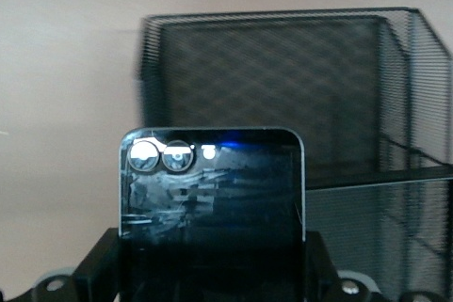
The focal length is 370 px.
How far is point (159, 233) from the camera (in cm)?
14.5
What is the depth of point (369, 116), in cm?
41.4
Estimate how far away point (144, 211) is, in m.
0.145
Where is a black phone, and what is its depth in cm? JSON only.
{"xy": [212, 198], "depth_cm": 14.5}
